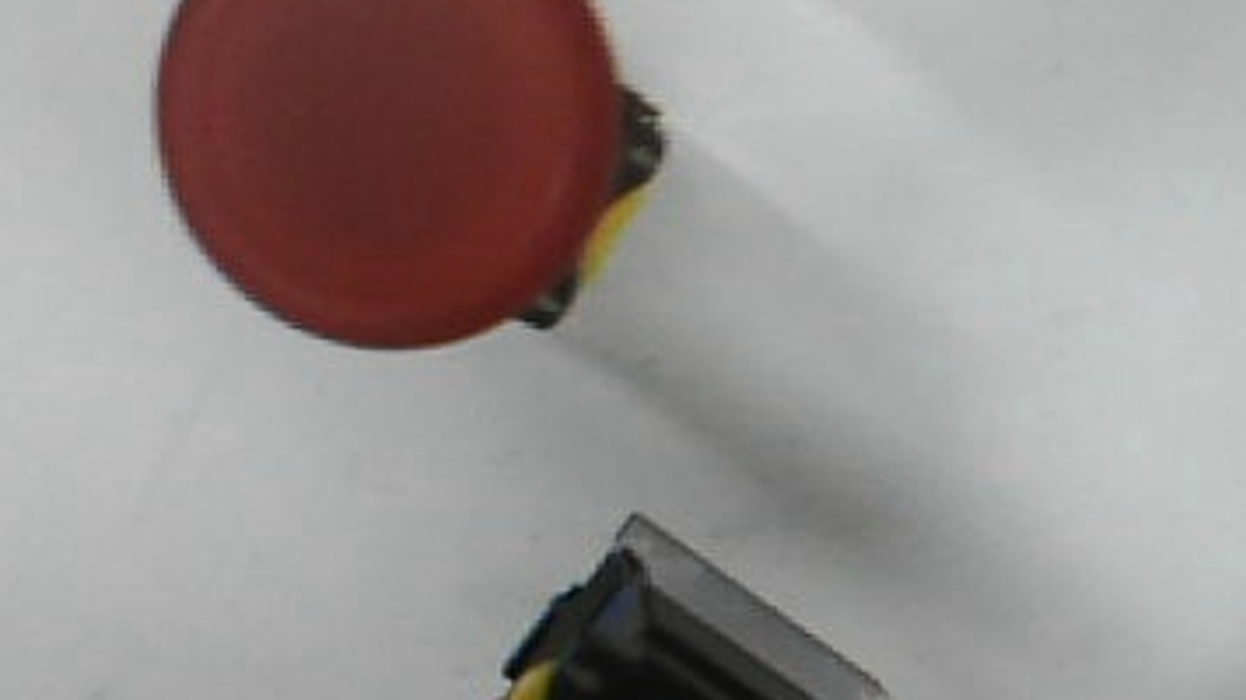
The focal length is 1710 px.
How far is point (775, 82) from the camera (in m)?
0.218
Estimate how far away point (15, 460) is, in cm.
22.1
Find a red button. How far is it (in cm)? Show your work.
Location: (386, 75)
Opposite edges: (159, 112), (621, 112)
Apparent span = 621 - 159 = 462 px
Actual span ≈ 3.8 cm
Depth = focal length · actual span / apparent span = 1710 · 3.8 / 462 = 14.1 cm
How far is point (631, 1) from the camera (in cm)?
21.5
